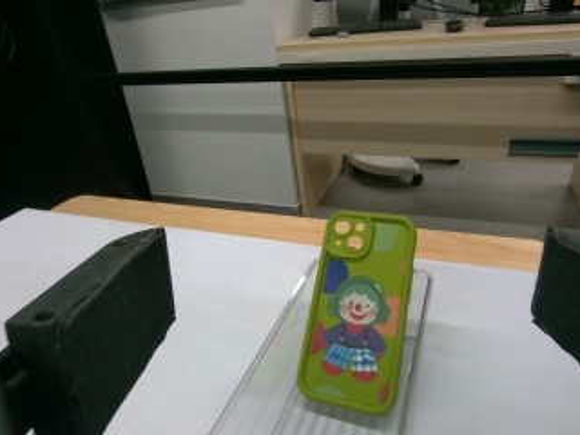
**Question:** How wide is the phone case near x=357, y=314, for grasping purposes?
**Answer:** around 7.3 cm

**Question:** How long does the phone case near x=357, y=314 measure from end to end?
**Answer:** around 14.7 cm

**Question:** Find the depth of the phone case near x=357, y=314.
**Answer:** around 30.5 cm

